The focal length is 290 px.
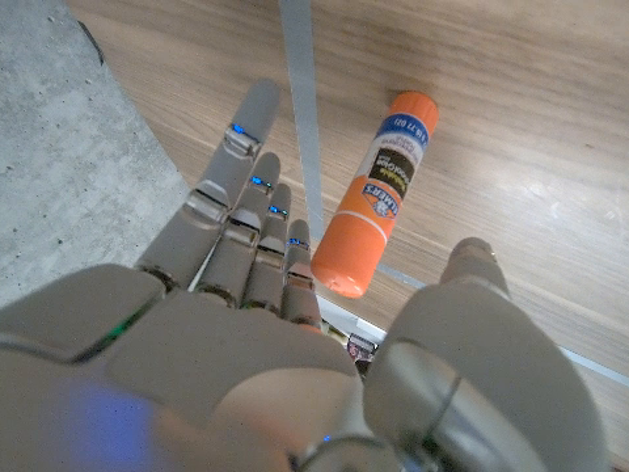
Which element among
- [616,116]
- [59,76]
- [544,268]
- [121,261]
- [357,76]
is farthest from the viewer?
[121,261]

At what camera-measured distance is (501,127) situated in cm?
14.5

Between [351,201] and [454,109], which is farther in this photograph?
[454,109]

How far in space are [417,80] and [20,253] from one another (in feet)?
1.215

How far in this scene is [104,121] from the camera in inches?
12.01

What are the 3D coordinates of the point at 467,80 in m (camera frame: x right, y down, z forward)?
(0.071, -0.066, 0.136)

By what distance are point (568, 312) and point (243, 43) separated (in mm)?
305

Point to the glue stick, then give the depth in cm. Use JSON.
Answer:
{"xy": [379, 189], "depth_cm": 12.7}

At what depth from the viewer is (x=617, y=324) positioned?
0.703ft

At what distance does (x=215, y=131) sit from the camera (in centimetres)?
28.1

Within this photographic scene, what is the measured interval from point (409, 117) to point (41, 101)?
12.04 inches

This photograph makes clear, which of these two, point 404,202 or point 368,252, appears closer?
point 368,252

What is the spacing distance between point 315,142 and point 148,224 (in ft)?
0.995

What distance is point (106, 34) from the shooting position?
0.247 metres

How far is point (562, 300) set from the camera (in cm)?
22.5

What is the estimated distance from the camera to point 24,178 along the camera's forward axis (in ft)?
0.858

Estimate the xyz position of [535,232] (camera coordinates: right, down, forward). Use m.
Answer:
(0.142, -0.002, 0.186)

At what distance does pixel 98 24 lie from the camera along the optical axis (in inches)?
9.51
